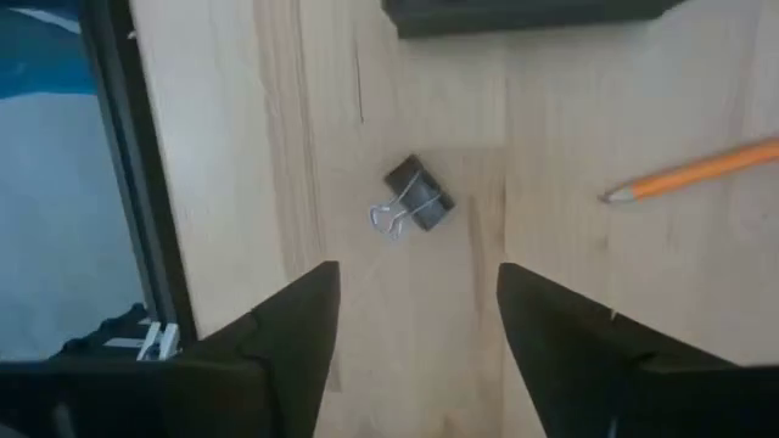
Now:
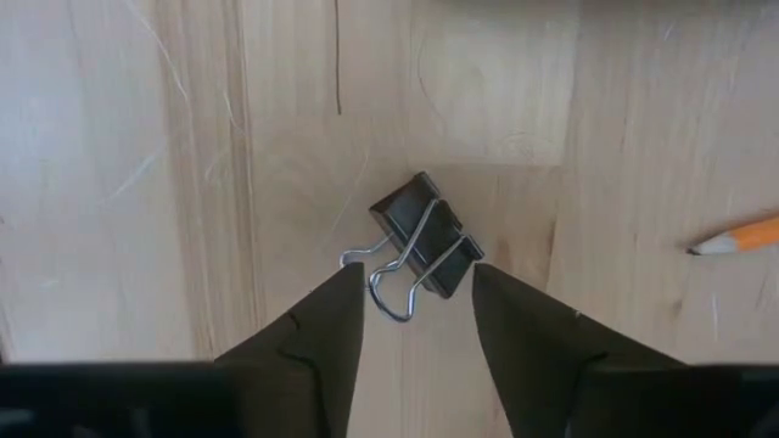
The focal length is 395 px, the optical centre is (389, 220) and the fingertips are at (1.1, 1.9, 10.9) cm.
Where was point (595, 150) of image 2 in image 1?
[526, 134]
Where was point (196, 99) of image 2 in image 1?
[284, 119]
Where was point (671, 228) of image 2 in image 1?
[587, 184]
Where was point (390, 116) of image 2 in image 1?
[393, 121]
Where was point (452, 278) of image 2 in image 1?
[431, 220]
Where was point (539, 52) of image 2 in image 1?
[481, 72]
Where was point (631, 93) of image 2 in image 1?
[545, 94]
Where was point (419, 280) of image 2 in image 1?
[406, 216]
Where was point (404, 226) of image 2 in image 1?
[402, 187]
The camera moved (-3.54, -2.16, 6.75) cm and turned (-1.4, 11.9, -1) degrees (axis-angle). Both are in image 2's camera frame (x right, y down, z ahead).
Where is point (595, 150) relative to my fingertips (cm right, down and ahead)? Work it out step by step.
Match in image 1: (526, 134)
Lens distortion: small
With the camera's turn undone = (526, 134) rotated by (1.4, -11.9, 1) degrees = (441, 130)
Shift in x = 441 - 595 = -154 px
Pixels from centre = 441 - 389 = 52 px
Depth = (focal length * move right - pixels from centre * move ahead) / shift = (395 * (-3.54) - 52 * 6.75) / (-154) = (-1398.3 - 351) / (-154) = -1749.3 / (-154) = 11.4 cm
Right of the camera = (x - centre x) * depth / focal length = (595 - 389) * 11.4 / 395 = 5.9 cm
Down from the camera = (y - centre y) * depth / focal length = (150 - 220) * 11.4 / 395 = -2.0 cm
From the fingertips = (right, down, depth) - fingertips = (5.9, -2.0, 11.4) - (1.1, 1.9, 10.9) = (4.8, -3.9, 0.5) cm
Between the fingers? no
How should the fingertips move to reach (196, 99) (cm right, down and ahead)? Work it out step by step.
Match in image 1: (284, 119)
Lens distortion: small
With the camera's turn undone = (284, 119) rotated by (1.4, -11.9, 1) degrees = (191, 97)
Shift in x = 191 - 196 = -5 px, too small to triangulate
Depth ≈ 10.9 cm
Right of the camera = (x - centre x) * depth / focal length = (196 - 389) * 10.9 / 395 = -5.3 cm
Down from the camera = (y - centre y) * depth / focal length = (99 - 220) * 10.9 / 395 = -3.3 cm
From the fingertips = (right, down, depth) - fingertips = (-5.3, -3.3, 10.9) - (1.1, 1.9, 10.9) = (-6.4, -5.2, 0.0) cm
Between the fingers? no
